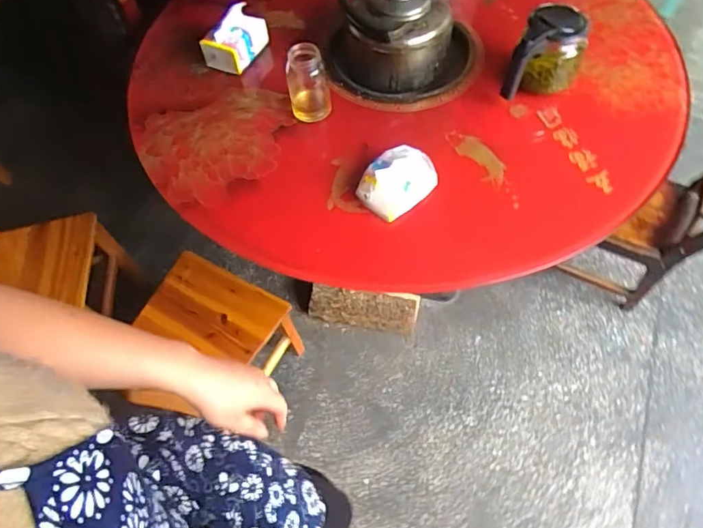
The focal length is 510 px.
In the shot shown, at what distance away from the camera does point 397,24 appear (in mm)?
994

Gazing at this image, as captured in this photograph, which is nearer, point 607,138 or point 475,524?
point 607,138

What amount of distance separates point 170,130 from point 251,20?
28.3 centimetres

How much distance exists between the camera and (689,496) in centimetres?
126.3

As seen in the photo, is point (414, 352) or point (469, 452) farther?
point (414, 352)

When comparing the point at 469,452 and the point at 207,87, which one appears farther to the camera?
the point at 469,452

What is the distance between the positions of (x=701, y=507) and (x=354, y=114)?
4.113 ft

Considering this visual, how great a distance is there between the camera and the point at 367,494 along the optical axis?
1.28 meters

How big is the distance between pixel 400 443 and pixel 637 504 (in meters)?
0.59

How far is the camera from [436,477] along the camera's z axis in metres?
1.30

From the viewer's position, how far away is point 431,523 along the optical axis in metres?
1.24

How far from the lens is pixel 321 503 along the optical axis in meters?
0.73

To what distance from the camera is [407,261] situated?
0.84 metres

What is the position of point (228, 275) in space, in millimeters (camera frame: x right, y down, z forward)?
(-292, 27, 1218)

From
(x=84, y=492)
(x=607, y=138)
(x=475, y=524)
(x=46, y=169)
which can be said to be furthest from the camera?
(x=46, y=169)

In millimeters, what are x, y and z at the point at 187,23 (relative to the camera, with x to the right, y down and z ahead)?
(-360, -526, 1119)

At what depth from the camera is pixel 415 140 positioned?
3.161 feet

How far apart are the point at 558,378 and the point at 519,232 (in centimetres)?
72.2

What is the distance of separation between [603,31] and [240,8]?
805 millimetres

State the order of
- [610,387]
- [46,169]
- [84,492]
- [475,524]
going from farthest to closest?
1. [46,169]
2. [610,387]
3. [475,524]
4. [84,492]

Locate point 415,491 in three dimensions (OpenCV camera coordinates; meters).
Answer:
(0.160, 0.569, 1.279)

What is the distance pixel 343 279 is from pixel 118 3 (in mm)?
981

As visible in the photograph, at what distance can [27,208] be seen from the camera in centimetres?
185.9
